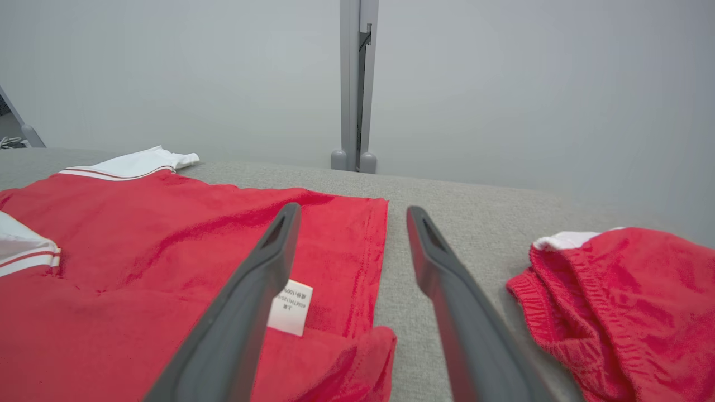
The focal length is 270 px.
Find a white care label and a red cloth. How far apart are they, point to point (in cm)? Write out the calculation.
White care label: pixel (291, 302), depth ≈ 16.2 cm
Red cloth: pixel (614, 295), depth ≈ 16.8 cm
Gap in the image plane ≈ 20.4 cm
Depth gap = 16.8 - 16.2 = 0.6 cm
Distance = √(gap in the image plane² + depth gap²) = √(20.4² + 0.6²) = 20.4 cm
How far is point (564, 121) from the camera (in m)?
0.522
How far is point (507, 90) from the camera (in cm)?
51.0
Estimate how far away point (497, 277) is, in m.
0.219
